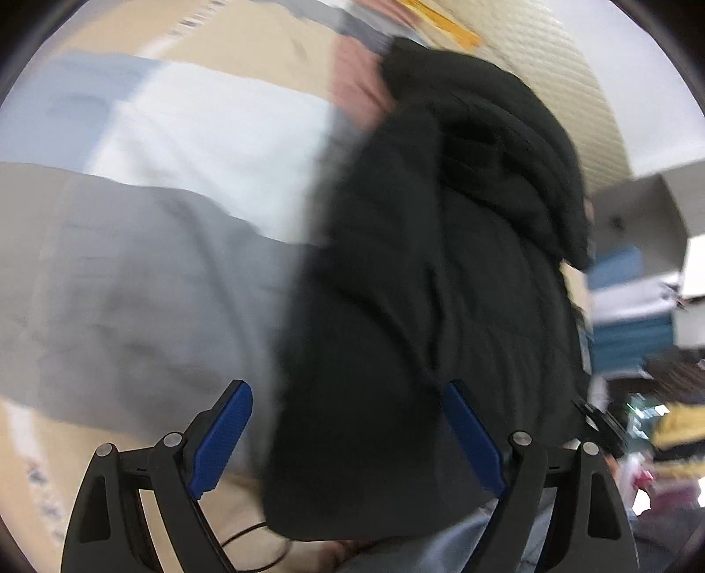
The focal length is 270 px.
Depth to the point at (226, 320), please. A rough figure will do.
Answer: The estimated depth of the point at (226, 320) from the camera is 144 mm.
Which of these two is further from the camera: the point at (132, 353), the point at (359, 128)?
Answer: In terms of distance to the camera, between the point at (132, 353) and the point at (359, 128) the larger belongs to the point at (359, 128).
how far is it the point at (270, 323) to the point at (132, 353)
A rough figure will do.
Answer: From the point at (270, 323) to the point at (132, 353) it is 86 mm.
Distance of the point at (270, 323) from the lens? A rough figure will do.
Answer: The scene depth at the point at (270, 323) is 156 mm.
